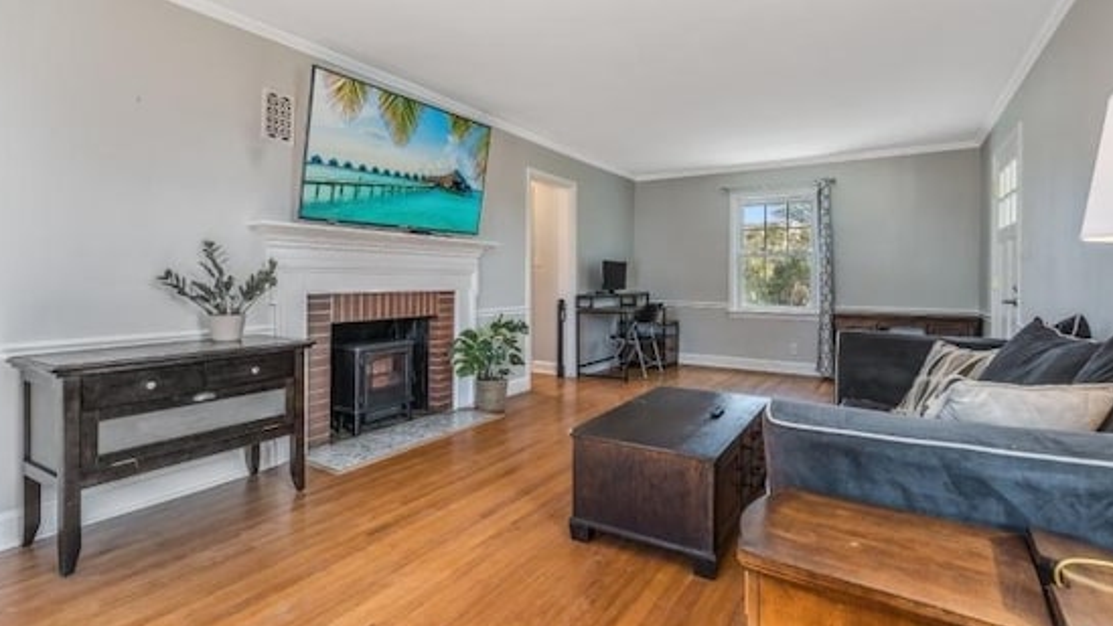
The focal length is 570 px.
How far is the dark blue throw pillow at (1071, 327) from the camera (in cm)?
241.2
